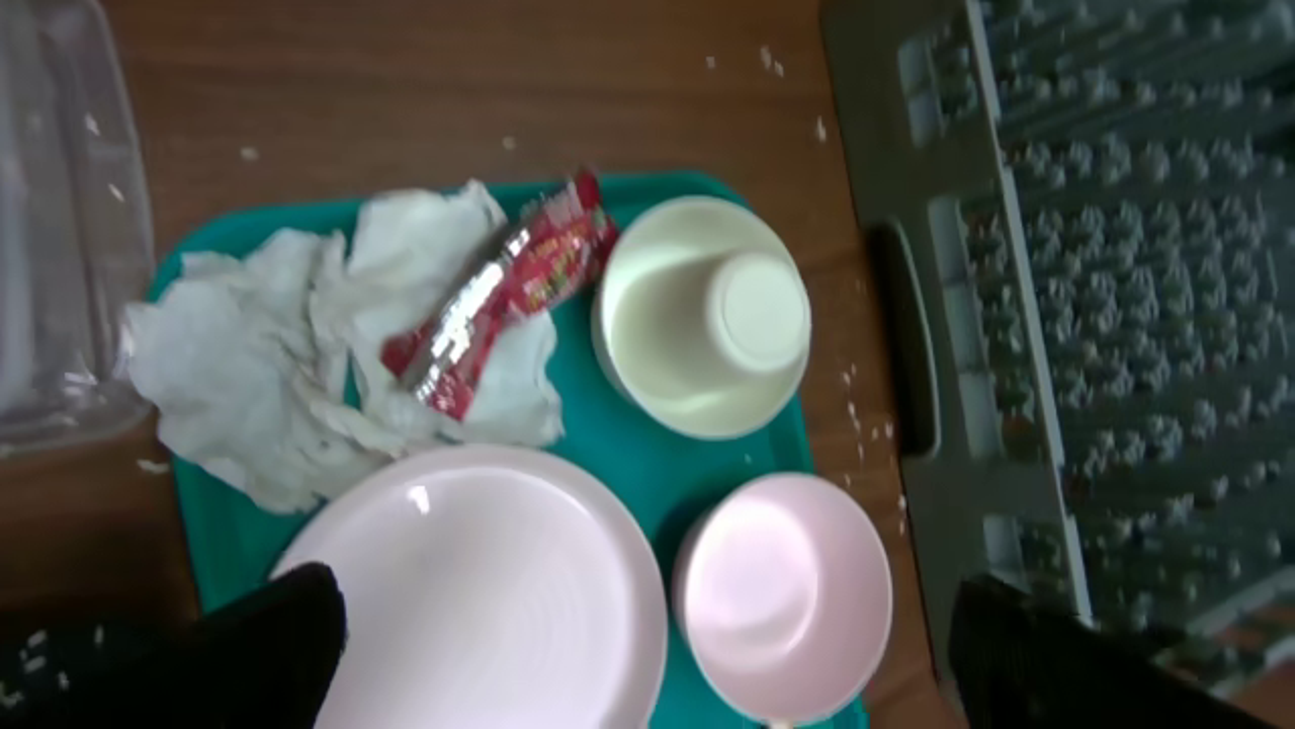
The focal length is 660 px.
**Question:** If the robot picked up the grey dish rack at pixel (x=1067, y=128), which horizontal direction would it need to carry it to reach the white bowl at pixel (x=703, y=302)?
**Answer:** left

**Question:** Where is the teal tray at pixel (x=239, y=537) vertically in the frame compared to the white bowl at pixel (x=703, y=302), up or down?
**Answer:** down

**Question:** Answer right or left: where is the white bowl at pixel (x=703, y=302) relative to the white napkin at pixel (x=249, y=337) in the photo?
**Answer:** right

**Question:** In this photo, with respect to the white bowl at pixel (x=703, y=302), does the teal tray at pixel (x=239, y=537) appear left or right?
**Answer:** left

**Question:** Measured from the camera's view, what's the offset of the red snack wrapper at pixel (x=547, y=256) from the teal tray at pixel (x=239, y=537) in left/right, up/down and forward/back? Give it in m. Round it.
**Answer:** right by 0.12, up by 0.12 and forward by 0.03

